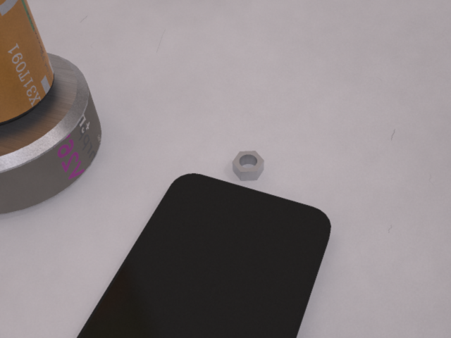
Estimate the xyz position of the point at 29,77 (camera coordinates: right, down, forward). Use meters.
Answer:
(-0.081, -0.038, 0.209)

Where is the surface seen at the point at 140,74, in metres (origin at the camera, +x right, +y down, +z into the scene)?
(-0.049, -0.055, 0.293)

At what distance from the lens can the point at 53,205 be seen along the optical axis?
0.232 metres

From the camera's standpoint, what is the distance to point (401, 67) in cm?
28.5

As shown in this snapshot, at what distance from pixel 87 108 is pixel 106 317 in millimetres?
96

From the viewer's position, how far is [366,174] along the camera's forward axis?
0.772ft

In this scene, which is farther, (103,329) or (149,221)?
(149,221)

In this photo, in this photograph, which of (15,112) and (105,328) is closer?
(105,328)

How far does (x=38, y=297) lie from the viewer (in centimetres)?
20.2

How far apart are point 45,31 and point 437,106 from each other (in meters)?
0.242

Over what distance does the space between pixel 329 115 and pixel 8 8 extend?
157mm

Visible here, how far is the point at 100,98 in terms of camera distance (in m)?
0.280

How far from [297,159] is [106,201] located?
3.62 inches

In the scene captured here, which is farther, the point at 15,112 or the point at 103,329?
the point at 15,112

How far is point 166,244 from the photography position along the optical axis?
0.674 ft

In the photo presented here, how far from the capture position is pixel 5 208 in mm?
222

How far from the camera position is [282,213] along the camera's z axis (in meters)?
0.213

